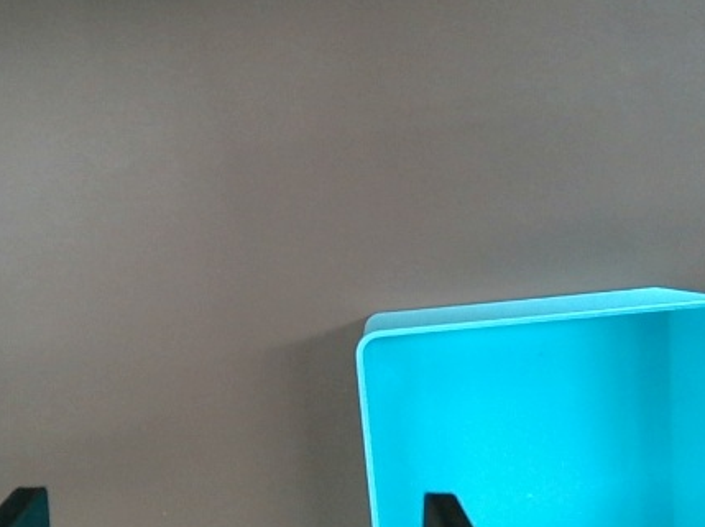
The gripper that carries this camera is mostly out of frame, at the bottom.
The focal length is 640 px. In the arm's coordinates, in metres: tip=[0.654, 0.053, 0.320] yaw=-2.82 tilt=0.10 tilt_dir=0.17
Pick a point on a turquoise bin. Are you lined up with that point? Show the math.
Turquoise bin: pixel (599, 429)
Going straight down, the gripper lands at: (306, 311)
Gap right in the picture ~ 0.215 m
Gap up in the picture ~ -0.088 m
Picture right, in the arm's axes = (cos(yaw), sin(yaw)) = (cos(-2.82), sin(-2.82)) = (-0.949, -0.316)
Picture up, in the arm's axes = (-sin(yaw), cos(yaw)) = (0.316, -0.949)
Move = gap right * picture right + gap up * picture up = 0.215 * (-0.949, -0.316) + (-0.088) * (0.316, -0.949) = (-0.232, 0.016) m
Target = tip + move = (0.654, 0.053) + (-0.232, 0.016) = (0.422, 0.069) m
Length of the move = sqrt((-0.232)**2 + 0.016**2) = 0.233 m
Lined up (within 0.02 m)? 0.233 >= 0.02, so no
